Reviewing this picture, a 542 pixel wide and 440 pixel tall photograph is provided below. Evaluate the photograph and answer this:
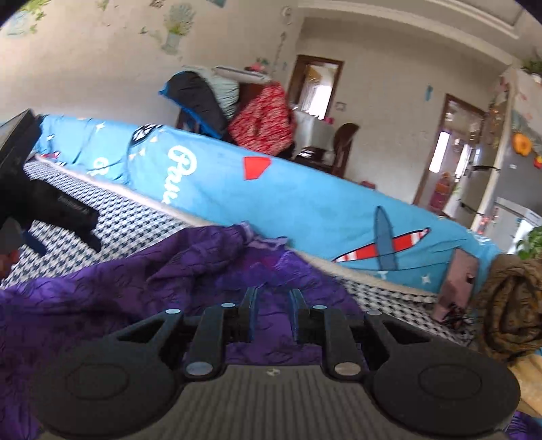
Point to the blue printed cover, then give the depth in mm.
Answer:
[305, 203], 498 mm

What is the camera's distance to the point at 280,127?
4.430 ft

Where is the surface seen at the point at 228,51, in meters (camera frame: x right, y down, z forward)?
(-0.417, -1.727, 1.895)

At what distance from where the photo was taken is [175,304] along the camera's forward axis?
0.30m

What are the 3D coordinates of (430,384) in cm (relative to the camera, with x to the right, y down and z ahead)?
(3.8, 3.6, 4.4)

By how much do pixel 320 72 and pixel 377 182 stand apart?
216.8 centimetres

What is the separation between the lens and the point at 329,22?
2.99 metres

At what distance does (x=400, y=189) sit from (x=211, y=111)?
3105 mm

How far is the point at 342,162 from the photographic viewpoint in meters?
2.09

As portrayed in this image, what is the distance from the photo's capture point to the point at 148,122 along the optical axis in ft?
5.22

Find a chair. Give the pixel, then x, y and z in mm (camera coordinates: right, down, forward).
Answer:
[342,149], at (584, -717, 1974)

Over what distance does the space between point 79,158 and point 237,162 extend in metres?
0.57

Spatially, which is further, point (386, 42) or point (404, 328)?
point (386, 42)

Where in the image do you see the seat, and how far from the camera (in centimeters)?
(136, 220), 47.1 centimeters

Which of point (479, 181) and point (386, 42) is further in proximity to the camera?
point (386, 42)

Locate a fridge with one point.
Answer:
(491, 176)

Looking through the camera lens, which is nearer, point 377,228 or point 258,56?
point 377,228

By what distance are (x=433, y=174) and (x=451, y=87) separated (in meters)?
1.49

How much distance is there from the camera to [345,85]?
3395mm

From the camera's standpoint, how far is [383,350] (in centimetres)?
6.3

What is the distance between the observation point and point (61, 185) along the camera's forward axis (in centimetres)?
52.0
